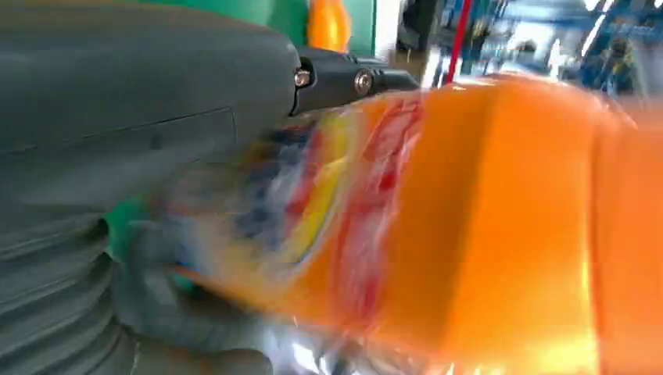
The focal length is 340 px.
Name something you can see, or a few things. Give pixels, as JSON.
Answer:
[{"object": "blurred bottle", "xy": [469, 219]}]

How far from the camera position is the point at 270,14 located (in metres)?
0.469
